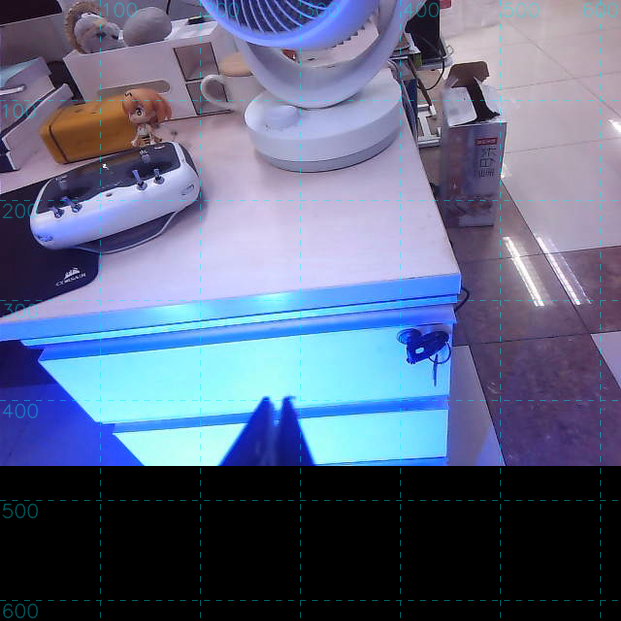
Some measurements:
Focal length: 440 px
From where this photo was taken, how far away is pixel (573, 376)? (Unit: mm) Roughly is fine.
~1082 mm.

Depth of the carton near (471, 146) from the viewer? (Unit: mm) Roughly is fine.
~1363 mm.

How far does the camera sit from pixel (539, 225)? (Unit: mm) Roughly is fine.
~1507 mm.

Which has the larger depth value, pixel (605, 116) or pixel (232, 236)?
Pixel (605, 116).

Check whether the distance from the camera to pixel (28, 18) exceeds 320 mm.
Yes.

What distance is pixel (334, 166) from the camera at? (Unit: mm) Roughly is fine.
~527 mm.

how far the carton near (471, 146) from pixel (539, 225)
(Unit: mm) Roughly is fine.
~398 mm.

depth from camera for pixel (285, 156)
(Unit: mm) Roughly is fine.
~527 mm.

